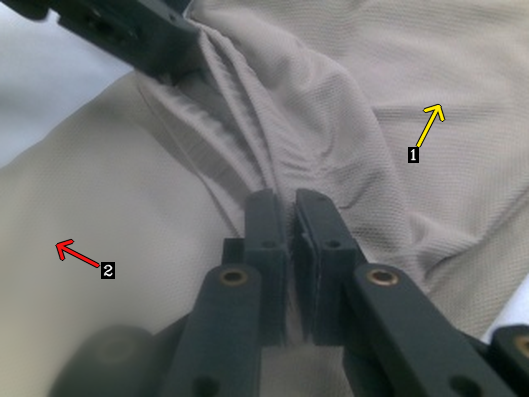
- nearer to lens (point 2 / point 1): point 2
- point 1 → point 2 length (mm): 144
